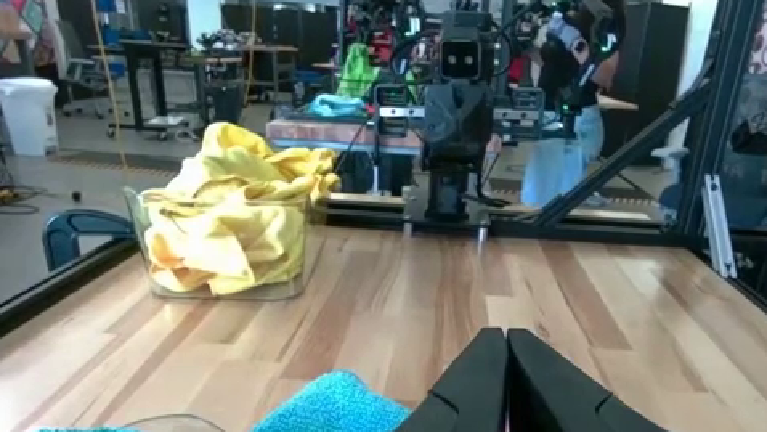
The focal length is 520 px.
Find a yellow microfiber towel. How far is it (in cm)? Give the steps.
Location: (225, 235)
Endpoints: (143, 192), (303, 234)
Size in the image = √((303 − 143)² + (234 − 192)²) = 165 px
Physical size ≈ 15.7 cm
Depth = focal length × physical size ÷ size in the image = 520 × 15.7 ÷ 165 = 49.5 cm
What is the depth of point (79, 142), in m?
4.35
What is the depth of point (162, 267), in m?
0.50
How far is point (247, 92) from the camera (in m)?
4.34
